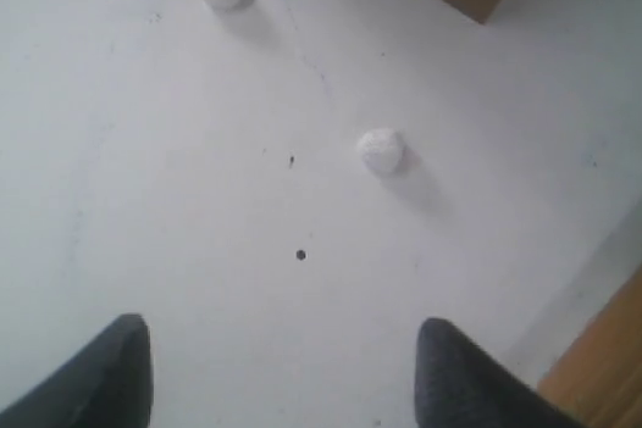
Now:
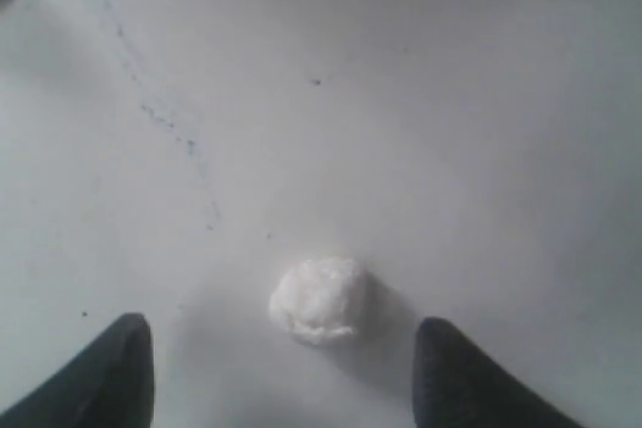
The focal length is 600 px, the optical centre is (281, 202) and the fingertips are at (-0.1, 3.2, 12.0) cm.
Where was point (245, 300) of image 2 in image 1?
[344, 147]
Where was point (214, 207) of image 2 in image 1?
[331, 104]
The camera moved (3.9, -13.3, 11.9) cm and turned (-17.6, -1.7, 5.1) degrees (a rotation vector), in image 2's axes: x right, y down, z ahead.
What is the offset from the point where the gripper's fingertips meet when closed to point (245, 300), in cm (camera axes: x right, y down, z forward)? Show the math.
Match in image 1: (344, 147)
Lens distortion: small
With the camera's turn undone = (344, 147) rotated by (17.6, 1.7, -5.1) degrees = (354, -58)
Parallax in y = -58 - 300 = -358 px
Pixels from centre = -58 - 202 = -260 px
Depth = (focal length * move down - pixels from centre * move ahead) / parallax = (600 * (-13.3) - (-260) * 11.9) / (-358) = (-7980 - (-3094)) / (-358) = -4886 / (-358) = 13.6 cm
Right of the camera = (x - centre x) * depth / focal length = (245 - 281) * 13.6 / 600 = -0.8 cm
Down from the camera = (y - centre y) * depth / focal length = (300 - 202) * 13.6 / 600 = 2.2 cm
From the fingertips = (right, down, depth) - fingertips = (-0.8, 2.2, 13.6) - (-0.1, 3.2, 12.0) = (-0.7, -1.0, 1.6) cm
Between the fingers? no
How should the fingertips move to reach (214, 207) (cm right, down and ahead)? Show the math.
Match in image 1: (331, 104)
Lens distortion: small
With the camera's turn undone = (331, 104) rotated by (17.6, 1.7, -5.1) degrees = (337, -108)
Parallax in y = -108 - 207 = -315 px
Pixels from centre = -108 - 202 = -310 px
Depth = (focal length * move down - pixels from centre * move ahead) / parallax = (600 * (-13.3) - (-310) * 11.9) / (-315) = (-7980 - (-3689)) / (-315) = -4291 / (-315) = 13.6 cm
Right of the camera = (x - centre x) * depth / focal length = (214 - 281) * 13.6 / 600 = -1.5 cm
Down from the camera = (y - centre y) * depth / focal length = (207 - 202) * 13.6 / 600 = 0.1 cm
From the fingertips = (right, down, depth) - fingertips = (-1.5, 0.1, 13.6) - (-0.1, 3.2, 12.0) = (-1.4, -3.1, 1.6) cm
Between the fingers? no
